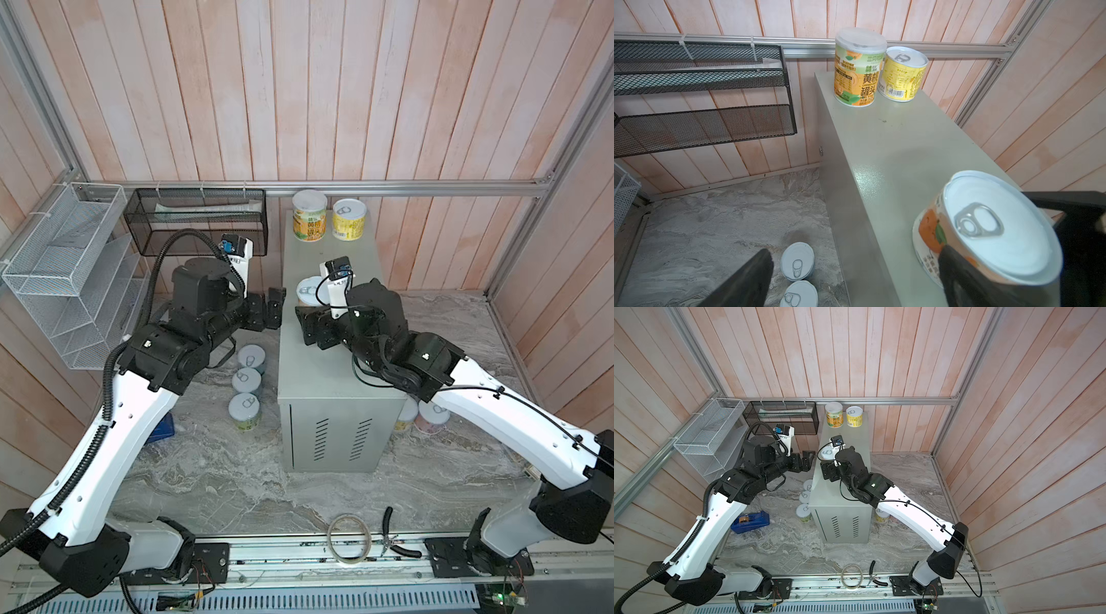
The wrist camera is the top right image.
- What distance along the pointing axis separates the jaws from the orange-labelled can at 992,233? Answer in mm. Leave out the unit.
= 18
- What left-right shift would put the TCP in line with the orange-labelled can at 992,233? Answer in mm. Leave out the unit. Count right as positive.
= +91
